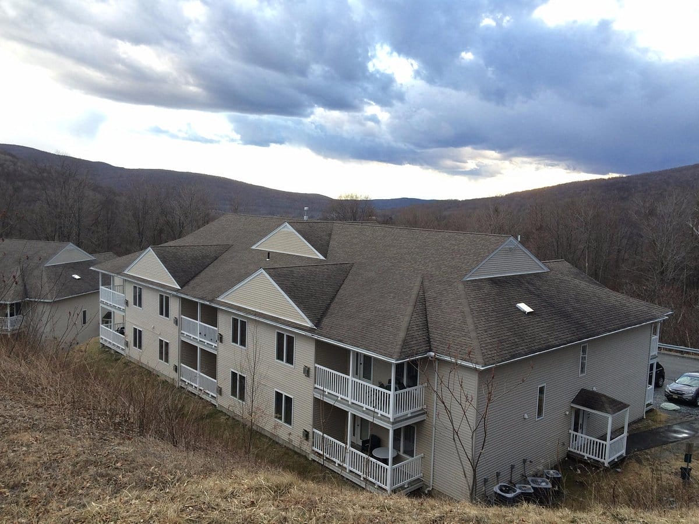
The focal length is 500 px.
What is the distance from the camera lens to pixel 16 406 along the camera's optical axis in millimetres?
12117

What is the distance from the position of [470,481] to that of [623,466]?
6474 millimetres

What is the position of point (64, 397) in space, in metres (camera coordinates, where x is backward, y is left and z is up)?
(-12.76, 7.34, -3.49)

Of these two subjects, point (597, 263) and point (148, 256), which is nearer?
point (148, 256)

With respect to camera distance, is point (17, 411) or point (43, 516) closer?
point (43, 516)

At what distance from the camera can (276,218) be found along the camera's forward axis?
97.1 ft

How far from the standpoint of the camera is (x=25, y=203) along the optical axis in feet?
232

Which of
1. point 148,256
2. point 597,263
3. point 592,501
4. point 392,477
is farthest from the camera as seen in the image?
point 597,263

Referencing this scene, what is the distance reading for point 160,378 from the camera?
2495 cm

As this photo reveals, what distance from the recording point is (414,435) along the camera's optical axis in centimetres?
1568

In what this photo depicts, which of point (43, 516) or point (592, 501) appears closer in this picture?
point (43, 516)

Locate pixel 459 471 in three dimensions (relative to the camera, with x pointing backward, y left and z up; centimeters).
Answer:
(-1403, -313, -595)

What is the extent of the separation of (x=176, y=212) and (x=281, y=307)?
55718mm

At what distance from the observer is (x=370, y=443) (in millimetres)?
16375

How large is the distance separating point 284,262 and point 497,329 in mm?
11333

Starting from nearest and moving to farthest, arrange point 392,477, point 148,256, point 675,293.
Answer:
point 392,477 → point 148,256 → point 675,293

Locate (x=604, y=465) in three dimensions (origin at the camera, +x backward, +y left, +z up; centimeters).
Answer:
(-1642, -845, -675)

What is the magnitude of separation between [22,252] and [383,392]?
3599 centimetres

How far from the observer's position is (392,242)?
2141 centimetres

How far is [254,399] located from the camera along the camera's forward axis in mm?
19391

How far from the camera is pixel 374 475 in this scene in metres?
14.6

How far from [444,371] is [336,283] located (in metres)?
6.12

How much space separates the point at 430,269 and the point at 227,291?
325 inches
